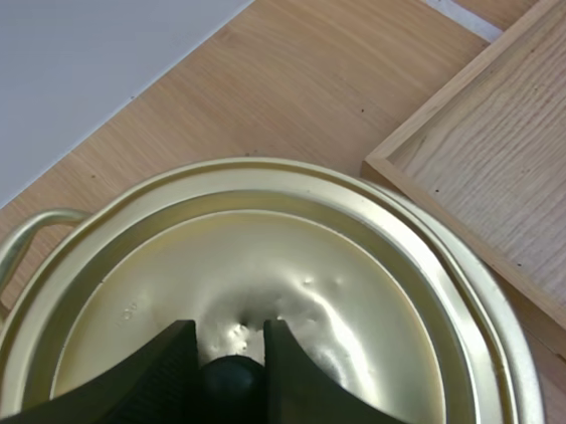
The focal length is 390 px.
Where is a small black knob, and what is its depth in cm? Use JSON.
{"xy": [226, 411], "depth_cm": 11.0}
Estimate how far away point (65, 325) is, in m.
0.139
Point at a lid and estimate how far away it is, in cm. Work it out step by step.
Pixel: (230, 245)
Edges: (32, 278), (494, 335)
Span in the image = √((494 - 32)² + (335 - 278)²) = 466 px
Real span ≈ 15.6 cm
Distance = focal length · real span / span in the image = 390 · 15.6 / 466 = 13.1 cm
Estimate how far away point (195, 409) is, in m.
0.113
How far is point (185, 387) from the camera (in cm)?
11.6
